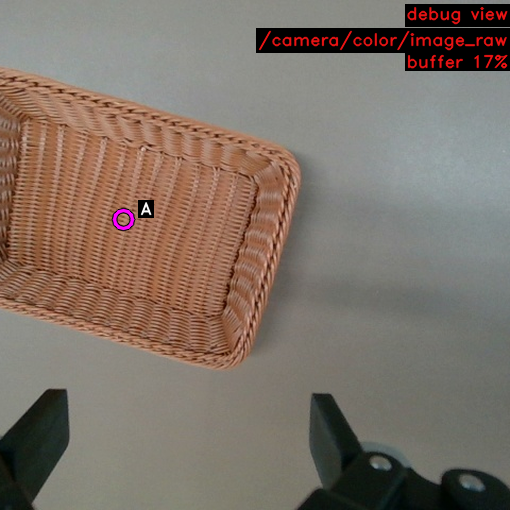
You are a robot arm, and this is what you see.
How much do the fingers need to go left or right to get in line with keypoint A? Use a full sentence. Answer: Measured sideways from the fingers, the position of keypoint A is 9.8 centimetres to the left.
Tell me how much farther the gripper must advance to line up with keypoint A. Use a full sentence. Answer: Keypoint A lies ahead of the gripper tips, along the gripper axis, by 32.4 centimetres.
